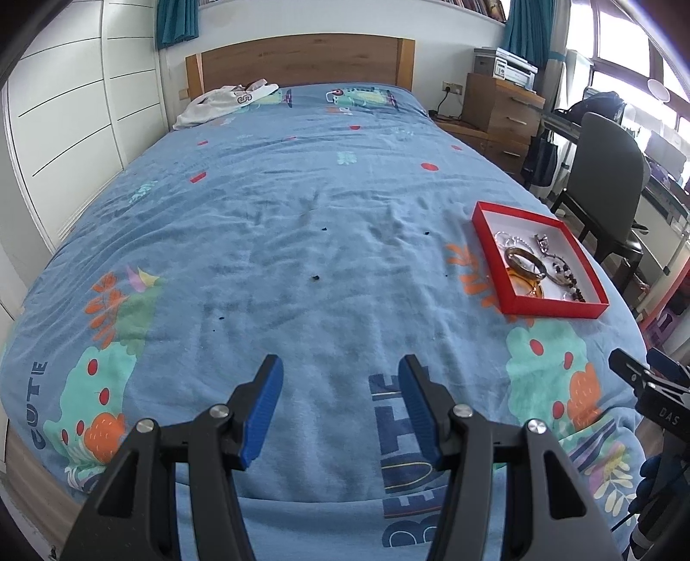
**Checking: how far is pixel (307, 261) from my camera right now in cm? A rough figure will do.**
Looks like 33cm.

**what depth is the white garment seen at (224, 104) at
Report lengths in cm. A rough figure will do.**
The camera is 108cm from the white garment seen at (224, 104).

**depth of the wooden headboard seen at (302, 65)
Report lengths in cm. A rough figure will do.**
The camera is 126cm from the wooden headboard seen at (302, 65).

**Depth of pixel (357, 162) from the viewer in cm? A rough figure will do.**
I'd say 56cm.

